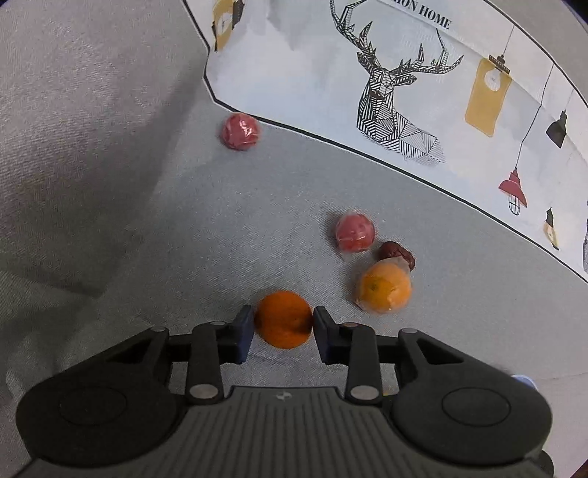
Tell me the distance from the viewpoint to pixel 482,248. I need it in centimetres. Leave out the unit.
25.9

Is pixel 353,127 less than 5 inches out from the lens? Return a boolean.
False

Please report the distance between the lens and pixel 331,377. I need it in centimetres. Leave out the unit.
17.6

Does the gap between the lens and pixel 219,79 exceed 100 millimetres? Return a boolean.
True

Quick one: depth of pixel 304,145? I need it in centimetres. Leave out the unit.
25.1

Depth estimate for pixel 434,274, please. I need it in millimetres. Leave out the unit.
231

